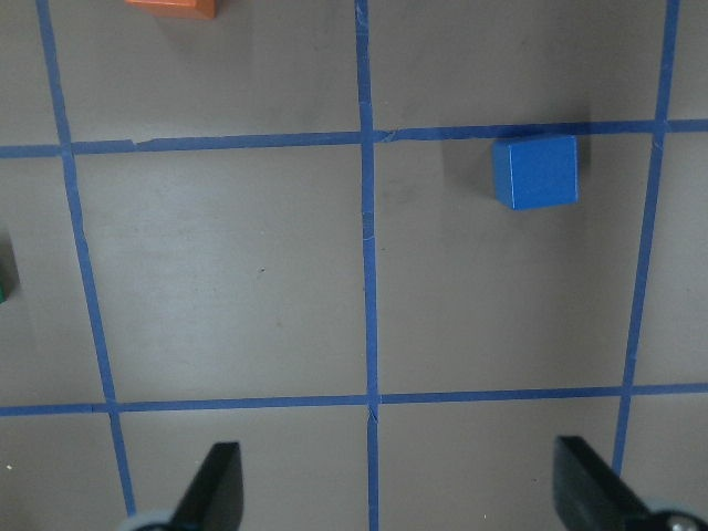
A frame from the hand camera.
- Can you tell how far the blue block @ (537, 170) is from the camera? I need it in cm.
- 37.4 cm
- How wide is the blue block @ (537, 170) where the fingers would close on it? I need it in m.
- 0.065 m
